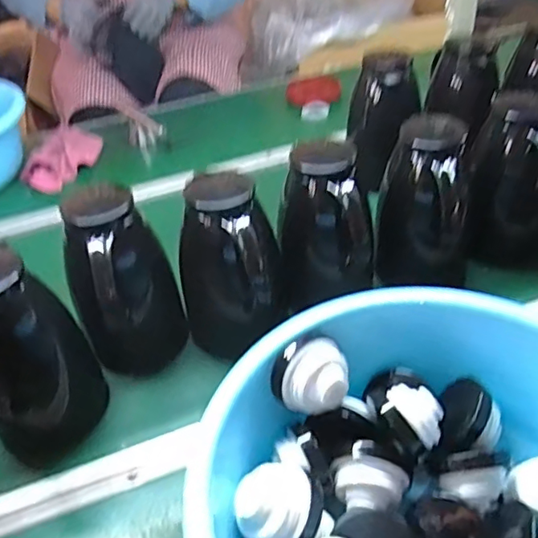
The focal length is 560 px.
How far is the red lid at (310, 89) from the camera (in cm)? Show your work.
Endpoints: (285, 95), (341, 88)
True size ≈ 12.0 cm
Size in the image = √((341 - 285)² + (95 - 88)²) = 56 px
Depth = focal length · true size / size in the image = 560 · 12.0 / 56 = 120.0 cm
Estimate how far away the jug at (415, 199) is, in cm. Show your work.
Endpoints: (424, 112), (419, 286)
True size ≈ 22.0 cm
Size in the image = √((424 - 419)² + (286 - 112)²) = 174 px
Depth = focal length · true size / size in the image = 560 · 22.0 / 174 = 70.8 cm
